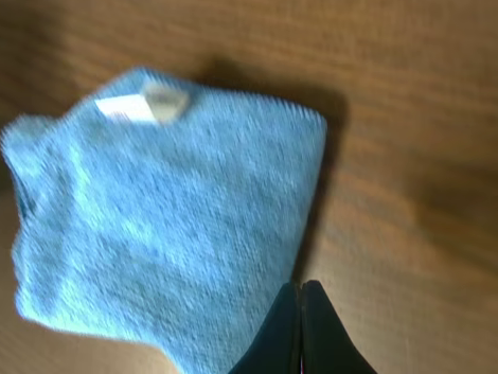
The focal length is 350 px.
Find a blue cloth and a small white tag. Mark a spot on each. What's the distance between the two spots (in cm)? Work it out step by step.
Blue cloth: pixel (164, 208), depth ≈ 14.1 cm
Small white tag: pixel (155, 107), depth ≈ 14.1 cm
Gap across the image ≈ 4.2 cm
Depth gap = 14.1 - 14.1 = 0.0 cm
Distance = sqrt(gap across the image^2 + depth gap^2) = sqrt(4.2^2 + 0.0^2) = 4.2 cm
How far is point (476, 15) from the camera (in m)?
0.15
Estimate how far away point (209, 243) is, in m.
0.14
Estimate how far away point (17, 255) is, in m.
0.16
